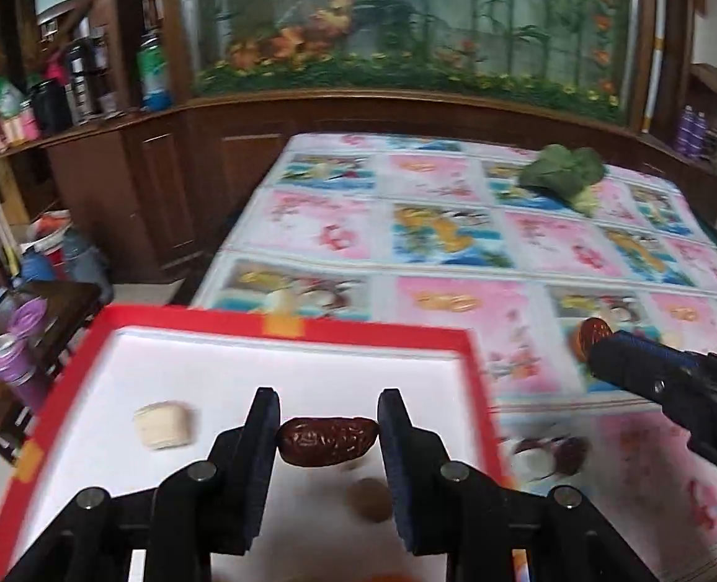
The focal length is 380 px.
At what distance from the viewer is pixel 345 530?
0.16 metres

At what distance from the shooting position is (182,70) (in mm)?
1112

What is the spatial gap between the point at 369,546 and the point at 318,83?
1.34m

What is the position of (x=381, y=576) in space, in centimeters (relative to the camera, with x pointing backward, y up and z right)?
(-14.5, -13.6, 1.4)

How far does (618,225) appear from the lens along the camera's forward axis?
0.46 meters

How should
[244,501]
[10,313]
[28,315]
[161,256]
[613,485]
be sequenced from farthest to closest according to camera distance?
[161,256], [10,313], [28,315], [613,485], [244,501]

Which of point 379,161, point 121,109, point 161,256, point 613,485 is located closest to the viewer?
point 613,485

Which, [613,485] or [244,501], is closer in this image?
[244,501]

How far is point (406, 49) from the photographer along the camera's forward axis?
1145 millimetres

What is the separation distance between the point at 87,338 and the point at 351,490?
0.642 ft

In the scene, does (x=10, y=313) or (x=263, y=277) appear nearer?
(x=263, y=277)

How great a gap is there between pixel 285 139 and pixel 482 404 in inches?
49.49

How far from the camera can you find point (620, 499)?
173mm

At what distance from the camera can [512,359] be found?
26.8 centimetres

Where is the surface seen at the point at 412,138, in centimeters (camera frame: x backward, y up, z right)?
(-60.7, 25.7, 9.3)

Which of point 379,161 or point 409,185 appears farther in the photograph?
point 379,161

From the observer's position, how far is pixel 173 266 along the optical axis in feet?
4.86

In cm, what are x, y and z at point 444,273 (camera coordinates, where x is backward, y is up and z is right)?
(-34.7, 1.6, 7.9)

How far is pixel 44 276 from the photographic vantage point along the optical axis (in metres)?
1.15

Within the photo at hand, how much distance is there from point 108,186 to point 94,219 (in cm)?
19.8

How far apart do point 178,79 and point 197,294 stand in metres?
1.23

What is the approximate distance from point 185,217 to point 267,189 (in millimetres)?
1155

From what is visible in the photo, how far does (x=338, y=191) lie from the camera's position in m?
0.47
